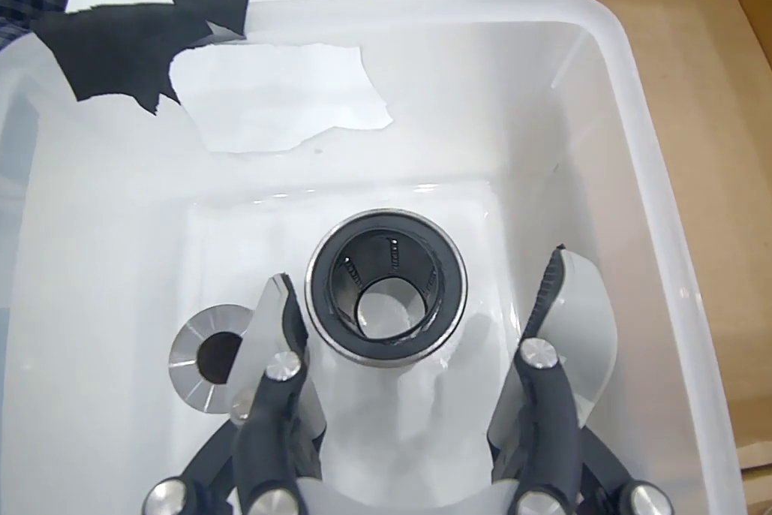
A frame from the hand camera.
Which has more distance from the camera: the torn black scrap at (130, 49) or the bearing sleeve? Tell me briefly.
The bearing sleeve.

How wide does the hand have to open to take the white paper scrap at (277, 99)? No need to be exact. Tell me briefly.
It's about 3 inches across.

How far apart are the steel washer at (207, 356) and the bearing sleeve at (390, 289) in real space, point to point? No need to be exact. Tell me briefly.
Best guess: 3 inches.

The white paper scrap at (277, 99) — depth? No need to be exact. Tell me briefly.
It's roughly 5 inches from the lens.

